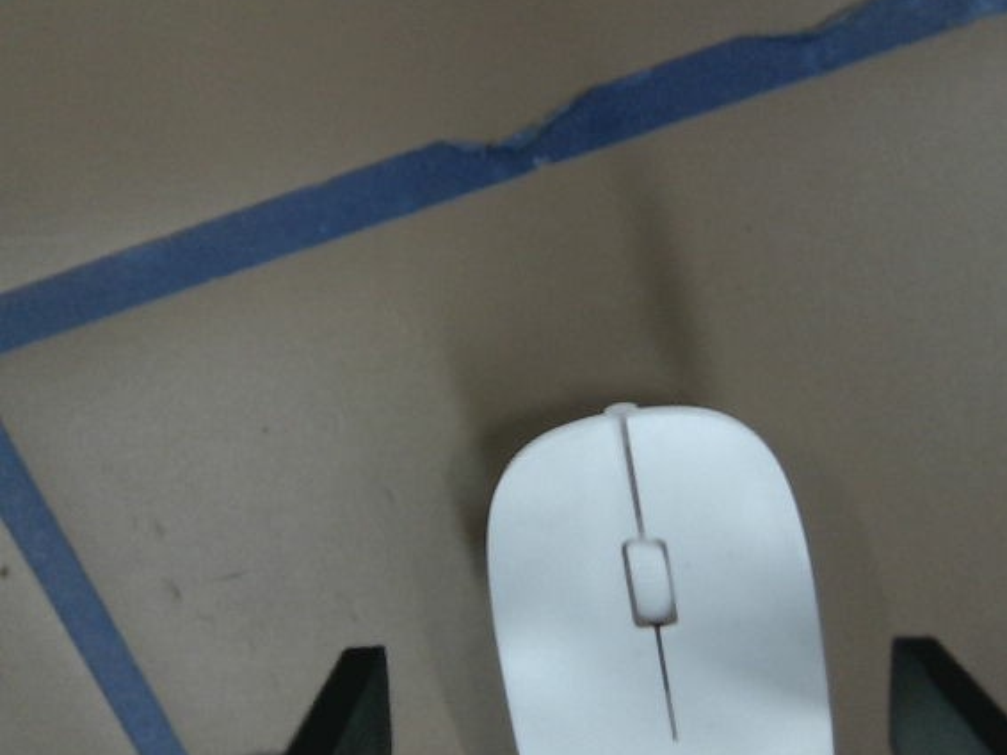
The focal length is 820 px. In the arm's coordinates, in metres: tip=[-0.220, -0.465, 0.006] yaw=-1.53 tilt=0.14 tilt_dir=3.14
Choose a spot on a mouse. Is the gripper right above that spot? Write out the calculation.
Mouse: pixel (653, 602)
Going straight down, the gripper lands at: (635, 665)
Offset right in the image ≈ 0.002 m
Offset up in the image ≈ 0.021 m
Image right, in the arm's axes = (cos(yaw), sin(yaw)) = (cos(-1.53), sin(-1.53)) = (0.041, -0.999)
Image up, in the arm's axes = (-sin(yaw), cos(yaw)) = (0.999, 0.041)
Move = offset right × image right + offset up × image up = 0.002 × (0.041, -0.999) + 0.021 × (0.999, 0.041) = (0.021, -0.001) m
Target = tip + move = (-0.220, -0.465) + (0.021, -0.001) = (-0.199, -0.466) m
Distance to move = √(0.021² + (-0.001)²) = 0.021 m
Lined up (within 0.02 m)? 0.021 ≥ 0.02, so no
